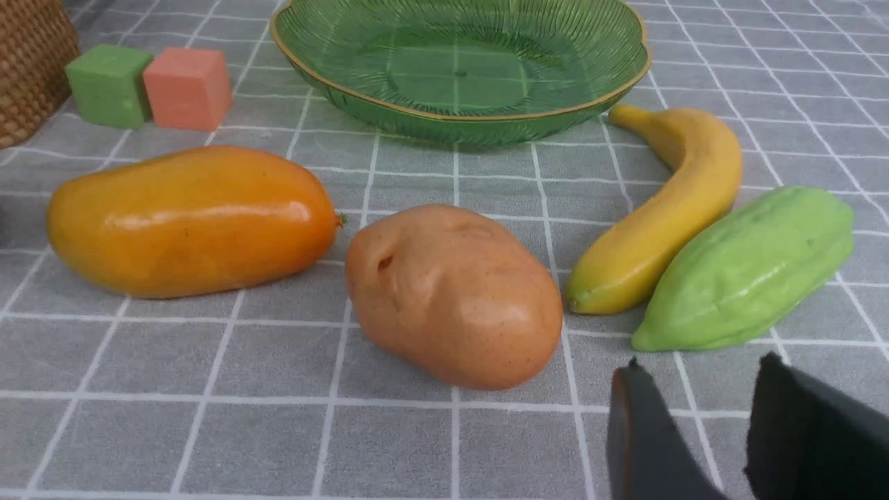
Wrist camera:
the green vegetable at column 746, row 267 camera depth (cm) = 25.9
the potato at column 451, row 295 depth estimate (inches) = 8.6
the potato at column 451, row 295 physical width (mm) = 89
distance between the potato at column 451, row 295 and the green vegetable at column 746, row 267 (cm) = 12.7
